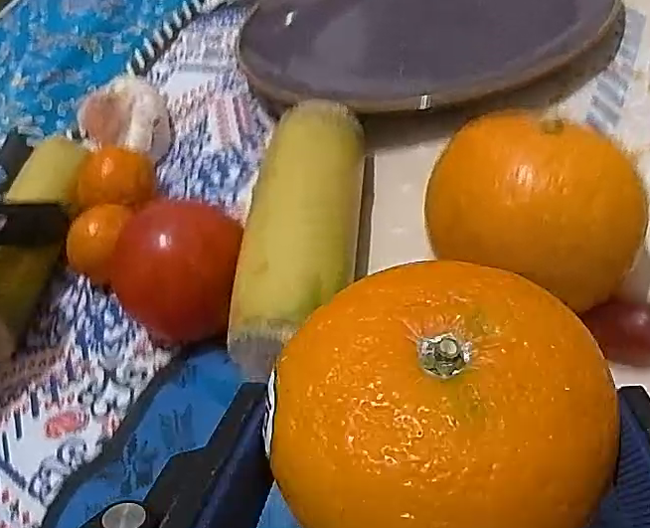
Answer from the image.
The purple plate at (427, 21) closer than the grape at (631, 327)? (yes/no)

no

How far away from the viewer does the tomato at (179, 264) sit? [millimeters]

192 mm

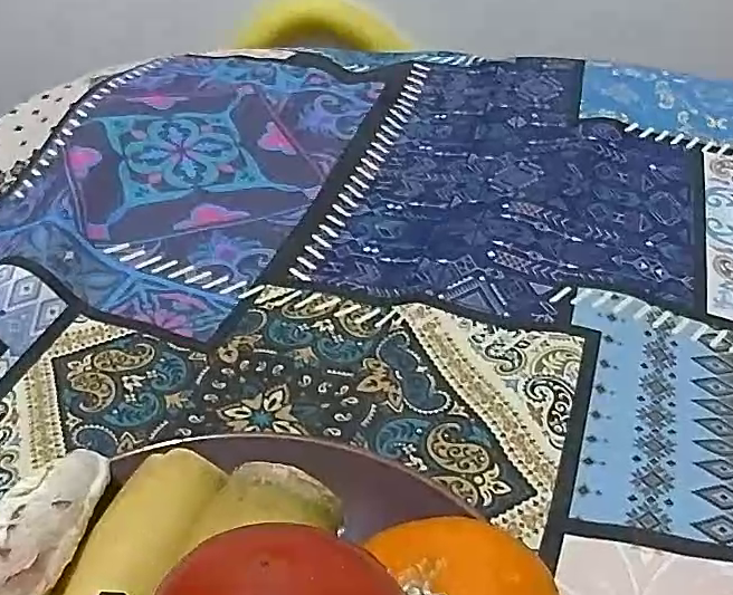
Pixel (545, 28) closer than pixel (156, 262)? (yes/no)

no

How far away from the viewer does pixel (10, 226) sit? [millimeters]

366 mm

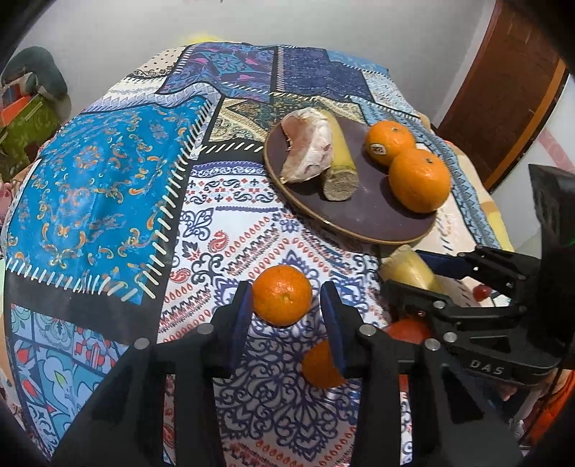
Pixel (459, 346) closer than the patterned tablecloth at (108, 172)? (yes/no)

yes

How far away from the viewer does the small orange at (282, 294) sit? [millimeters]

108 mm

